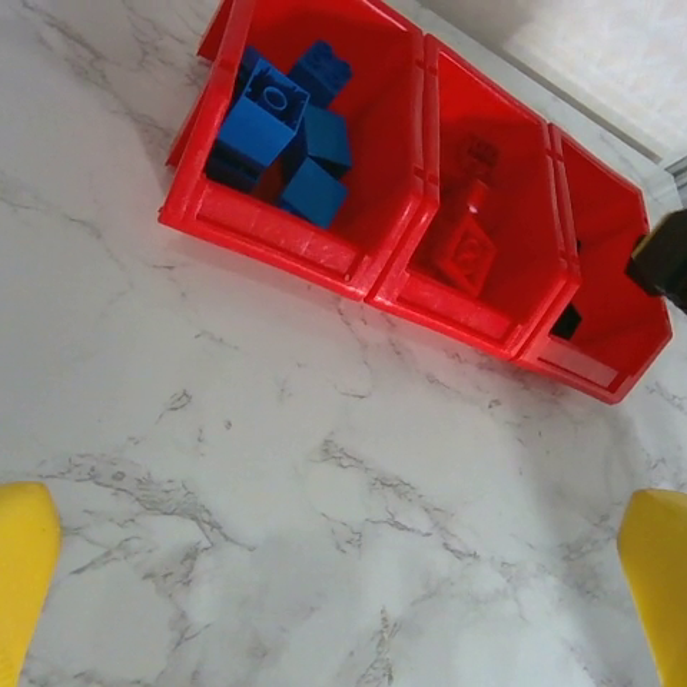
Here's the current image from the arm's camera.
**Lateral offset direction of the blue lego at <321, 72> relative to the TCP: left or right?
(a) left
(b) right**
a

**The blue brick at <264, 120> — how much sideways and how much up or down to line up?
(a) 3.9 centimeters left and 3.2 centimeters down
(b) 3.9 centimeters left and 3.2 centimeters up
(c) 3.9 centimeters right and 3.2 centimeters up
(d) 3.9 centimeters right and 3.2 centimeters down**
b

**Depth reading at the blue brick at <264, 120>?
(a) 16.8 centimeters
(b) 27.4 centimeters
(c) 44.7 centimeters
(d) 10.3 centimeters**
b

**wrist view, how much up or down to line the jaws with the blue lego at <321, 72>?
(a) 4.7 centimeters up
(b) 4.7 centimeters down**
a

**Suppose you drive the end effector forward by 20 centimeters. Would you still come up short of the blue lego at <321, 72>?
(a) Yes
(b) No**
a

